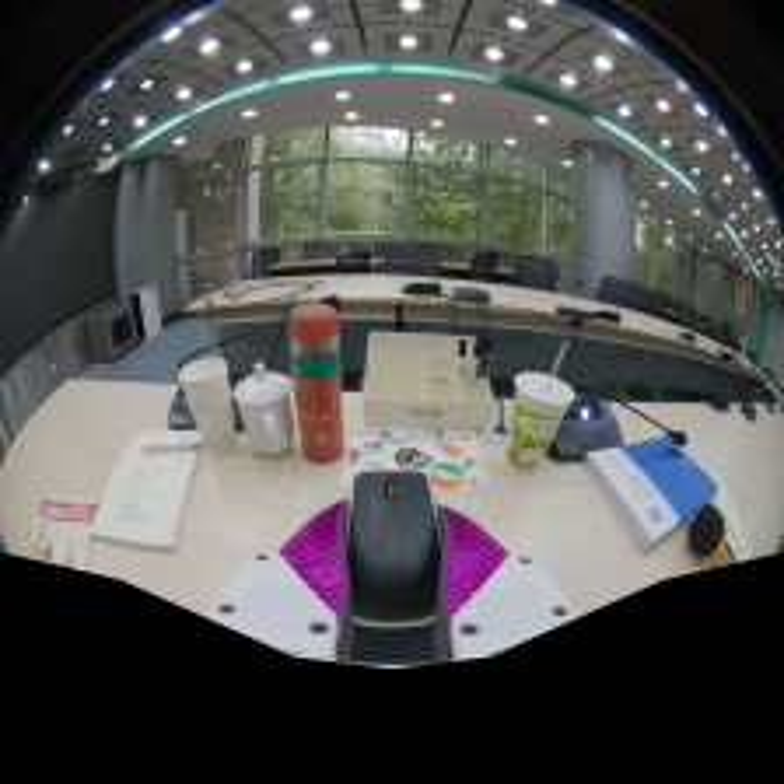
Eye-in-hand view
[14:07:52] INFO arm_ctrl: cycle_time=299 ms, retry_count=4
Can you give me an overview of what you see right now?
I'm looking through a wide, curved view at a pale table holding cups, a tall flask, a storage box, stickers and some books, with a dark computer mouse close to me at the bottom. Behind it are long curved desks with chairs and microphones. Large windows show trees outside, and many small lights dot the ceiling.
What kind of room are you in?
I'm in what looks like a large conference room.
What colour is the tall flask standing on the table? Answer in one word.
Red
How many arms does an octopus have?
Eight arms
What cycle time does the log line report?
The log line reports a cycle time of 299 ms.
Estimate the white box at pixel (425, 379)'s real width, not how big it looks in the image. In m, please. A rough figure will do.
0.22 m
